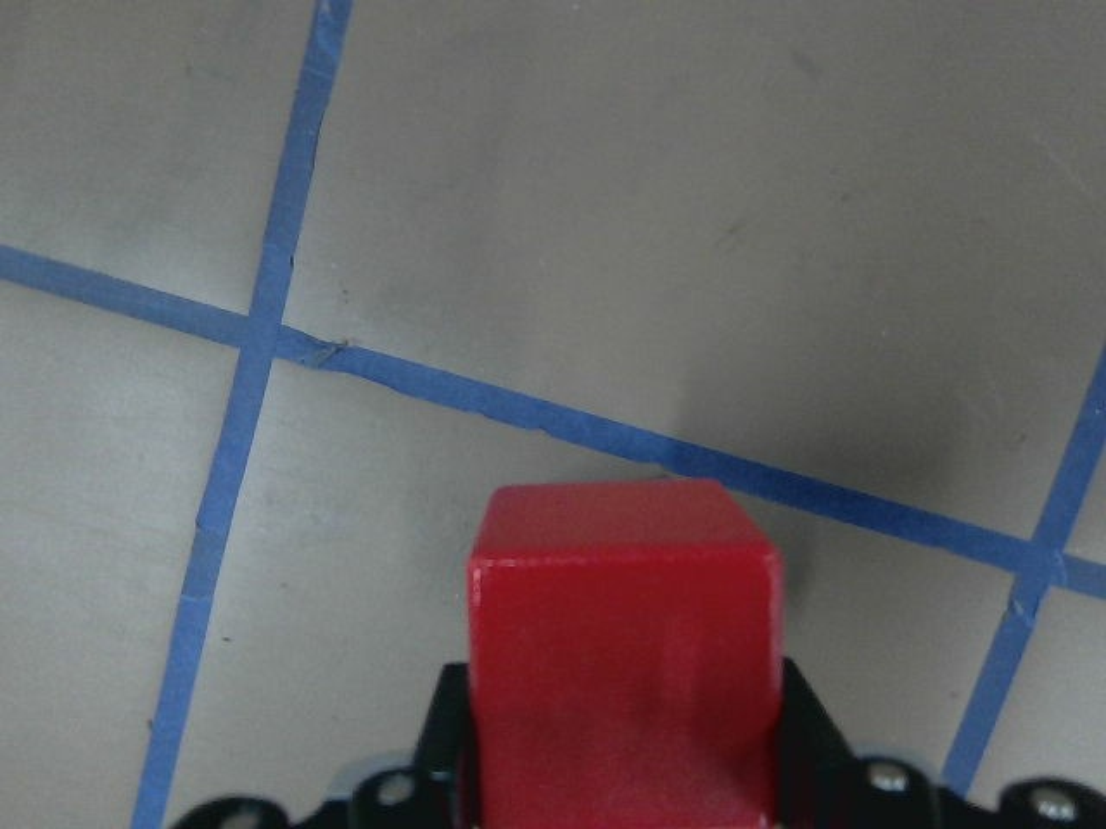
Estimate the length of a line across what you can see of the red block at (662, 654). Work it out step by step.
True size: about 5.5 cm
Edges: (472, 654), (780, 654)
Apparent size = 780 - 472 = 308 px
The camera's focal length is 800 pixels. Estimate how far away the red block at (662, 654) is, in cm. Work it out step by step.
Depth = focal length * true size / apparent size = 800 * 5.5 / 308 = 14.3 cm
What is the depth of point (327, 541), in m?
0.243
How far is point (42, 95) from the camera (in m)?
0.230
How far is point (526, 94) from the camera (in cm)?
22.3
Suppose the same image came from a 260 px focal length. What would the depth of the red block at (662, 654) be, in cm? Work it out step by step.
Depth = focal length * true size / apparent size = 260 * 5.5 / 308 = 4.6 cm
